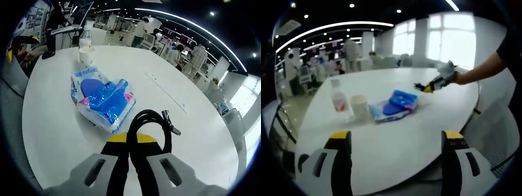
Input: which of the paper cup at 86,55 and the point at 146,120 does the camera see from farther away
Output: I'd go with the paper cup at 86,55.
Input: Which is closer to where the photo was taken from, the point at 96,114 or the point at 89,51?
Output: That would be the point at 96,114.
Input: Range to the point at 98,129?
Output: Roughly 17.6 centimetres from the viewpoint.
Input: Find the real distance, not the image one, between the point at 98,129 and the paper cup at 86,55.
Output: Around 24.8 centimetres.
